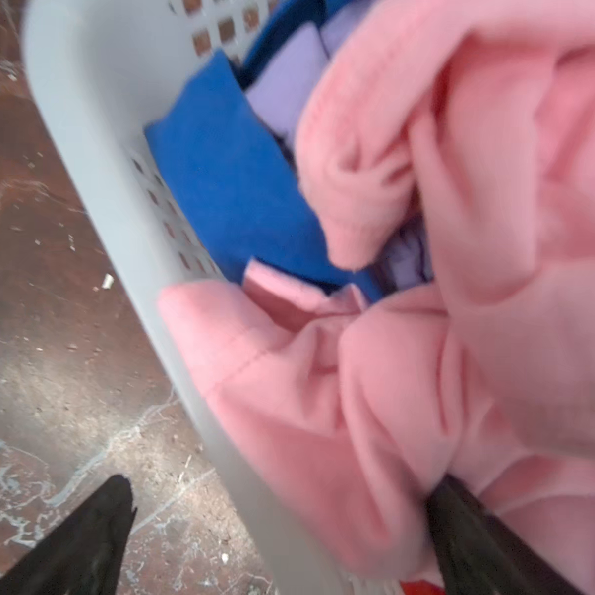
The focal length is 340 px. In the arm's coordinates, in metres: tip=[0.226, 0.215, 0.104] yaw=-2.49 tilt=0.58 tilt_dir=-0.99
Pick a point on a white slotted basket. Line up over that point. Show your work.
White slotted basket: at (111, 54)
Where the gripper would land: (264, 414)
Offset right in the image ≈ -0.050 m
Offset up in the image ≈ 0.121 m
Image right, in the arm's axes = (cos(yaw), sin(yaw)) = (cos(-2.49), sin(-2.49)) = (-0.795, -0.606)
Image up, in the arm's axes = (-sin(yaw), cos(yaw)) = (0.606, -0.795)
Move = offset right × image right + offset up × image up = -0.050 × (-0.795, -0.606) + 0.121 × (0.606, -0.795) = (0.113, -0.066) m
Target = tip + move = (0.226, 0.215) + (0.113, -0.066) = (0.339, 0.149) m
Distance to move = √(0.113² + (-0.066)²) = 0.131 m
Already lined up (within 0.02 m)? 0.131 ≥ 0.02, so no
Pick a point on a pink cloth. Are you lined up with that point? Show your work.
Pink cloth: at (567, 125)
Where the gripper would land: (264, 414)
Offset right in the image ≈ 0.060 m
Offset up in the image ≈ 0.082 m
Image right, in the arm's axes = (cos(yaw), sin(yaw)) = (cos(-2.49), sin(-2.49)) = (-0.795, -0.606)
Image up, in the arm's axes = (-sin(yaw), cos(yaw)) = (0.606, -0.795)
Move = offset right × image right + offset up × image up = 0.060 × (-0.795, -0.606) + 0.082 × (0.606, -0.795) = (0.002, -0.102) m
Target = tip + move = (0.226, 0.215) + (0.002, -0.102) = (0.228, 0.113) m
Distance to move = √(0.002² + (-0.102)²) = 0.102 m
Lined up (within 0.02 m)? 0.102 ≥ 0.02, so no
